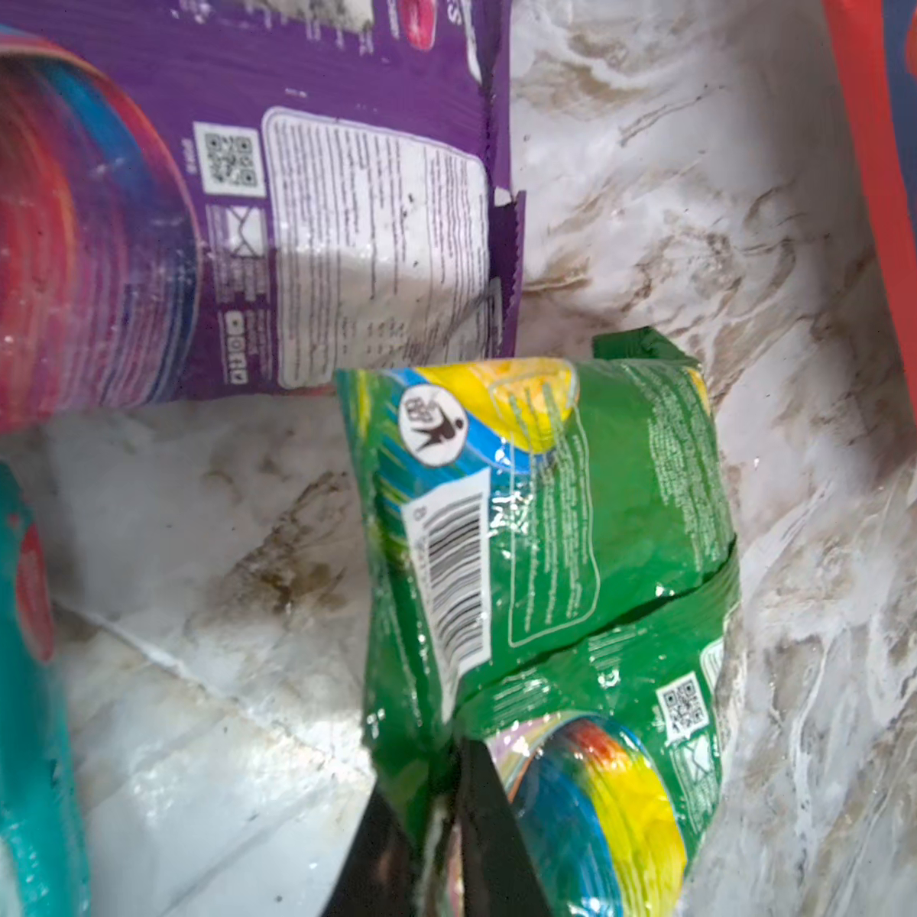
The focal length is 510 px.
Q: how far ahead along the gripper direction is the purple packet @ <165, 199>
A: 4.5 cm
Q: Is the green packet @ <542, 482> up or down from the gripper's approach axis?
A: up
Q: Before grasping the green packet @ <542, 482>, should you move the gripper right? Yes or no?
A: yes
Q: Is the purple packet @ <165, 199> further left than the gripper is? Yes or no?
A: yes
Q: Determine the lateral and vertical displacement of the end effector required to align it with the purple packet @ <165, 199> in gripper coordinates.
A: 5.2 cm to the left, 8.8 cm up
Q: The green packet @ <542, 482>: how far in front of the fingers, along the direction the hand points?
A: 1.7 cm
